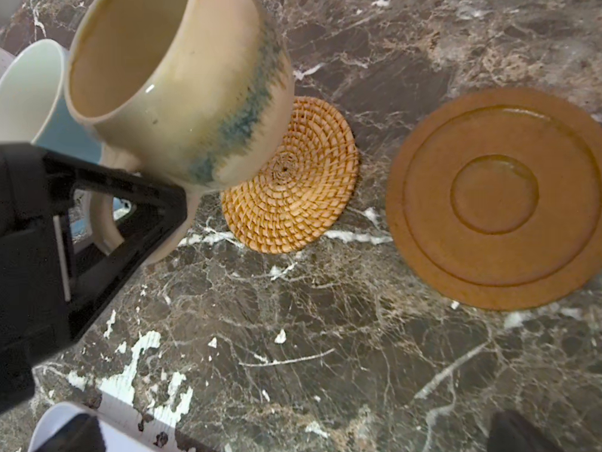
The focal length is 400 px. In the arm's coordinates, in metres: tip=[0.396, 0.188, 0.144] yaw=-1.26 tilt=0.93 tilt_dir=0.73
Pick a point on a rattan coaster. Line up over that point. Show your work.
Rattan coaster: pixel (289, 202)
Where the gripper would land: (414, 395)
Error right in the picture ~ -0.068 m
Error up in the picture ~ 0.108 m
Picture right, in the arm's axes = (cos(yaw), sin(yaw)) = (cos(-1.26), sin(-1.26)) = (0.306, -0.952)
Picture up, in the arm's axes = (-sin(yaw), cos(yaw)) = (0.952, 0.306)
Move = error right * picture right + error up * picture up = -0.068 * (0.306, -0.952) + 0.108 * (0.952, 0.306) = (0.082, 0.098) m
New position = tip + move = (0.396, 0.188) + (0.082, 0.098) = (0.478, 0.286) m
Length of the move = sqrt(0.082**2 + 0.098**2) = 0.128 m
Lined up already (within 0.02 m)? 0.128 >= 0.02, so no
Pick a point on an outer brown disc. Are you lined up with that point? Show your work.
Outer brown disc: pixel (508, 193)
Where the gripper would land: (414, 395)
Error right in the picture ~ 0.058 m
Error up in the picture ~ 0.090 m
Picture right, in the arm's axes = (cos(yaw), sin(yaw)) = (cos(-1.26), sin(-1.26)) = (0.306, -0.952)
Picture up, in the arm's axes = (-sin(yaw), cos(yaw)) = (0.952, 0.306)
Move = error right * picture right + error up * picture up = 0.058 * (0.306, -0.952) + 0.090 * (0.952, 0.306) = (0.103, -0.028) m
New position = tip + move = (0.396, 0.188) + (0.103, -0.028) = (0.499, 0.160) m
Length of the move = sqrt(0.103**2 + (-0.028)**2) = 0.107 m
Lined up (within 0.02 m)? 0.107 >= 0.02, so no
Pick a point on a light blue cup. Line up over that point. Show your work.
Light blue cup: pixel (27, 116)
Where the gripper would land: (414, 395)
Error right in the picture ~ -0.229 m
Error up in the picture ~ 0.169 m
Picture right, in the arm's axes = (cos(yaw), sin(yaw)) = (cos(-1.26), sin(-1.26)) = (0.306, -0.952)
Picture up, in the arm's axes = (-sin(yaw), cos(yaw)) = (0.952, 0.306)
Move = error right * picture right + error up * picture up = -0.229 * (0.306, -0.952) + 0.169 * (0.952, 0.306) = (0.091, 0.270) m
New position = tip + move = (0.396, 0.188) + (0.091, 0.270) = (0.487, 0.458) m
Length of the move = sqrt(0.091**2 + 0.270**2) = 0.285 m
Lined up already (within 0.02 m)? 0.285 >= 0.02, so no
